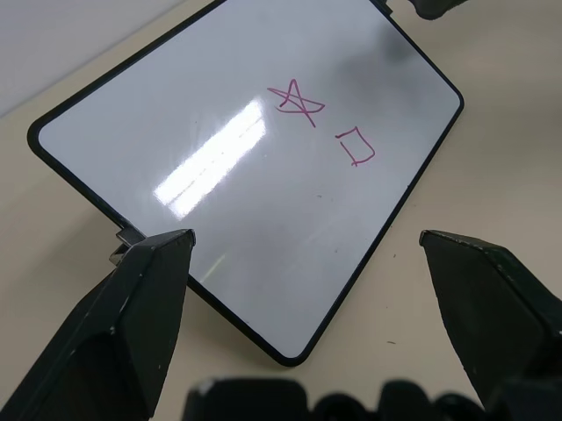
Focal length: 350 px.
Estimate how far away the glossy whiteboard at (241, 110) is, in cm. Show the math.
True size ~ 18.5 cm
Opposite edges: (163, 43), (381, 230)
Size in pixels = sqrt((381 - 163)**2 + (230 - 43)**2) = 287 px
Depth = focal length * true size / size in pixels = 350 * 18.5 / 287 = 22.6 cm
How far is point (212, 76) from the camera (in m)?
0.220
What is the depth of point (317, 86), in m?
0.247
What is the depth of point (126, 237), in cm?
17.6
